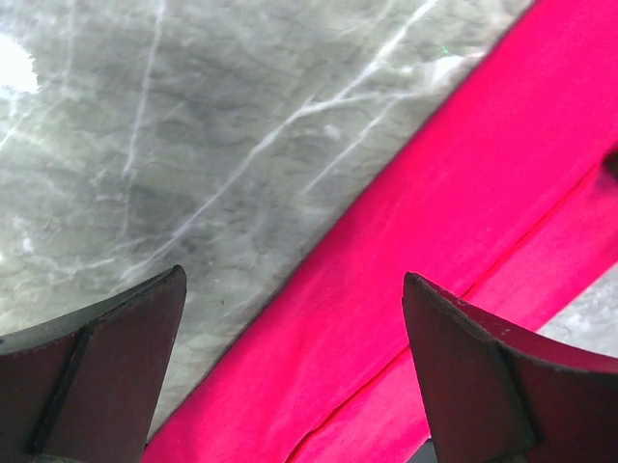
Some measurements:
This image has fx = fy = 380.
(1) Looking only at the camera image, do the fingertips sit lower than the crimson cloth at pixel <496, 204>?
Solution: yes
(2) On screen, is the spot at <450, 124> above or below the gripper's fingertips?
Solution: above
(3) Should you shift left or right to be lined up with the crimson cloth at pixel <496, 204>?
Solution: right
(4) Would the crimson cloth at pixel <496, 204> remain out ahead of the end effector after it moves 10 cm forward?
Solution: no
